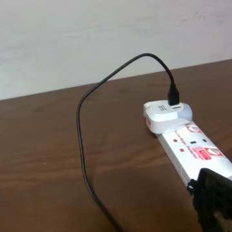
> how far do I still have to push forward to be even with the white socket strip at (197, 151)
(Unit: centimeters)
16.8 cm
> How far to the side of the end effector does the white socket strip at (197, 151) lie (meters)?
0.152 m to the right
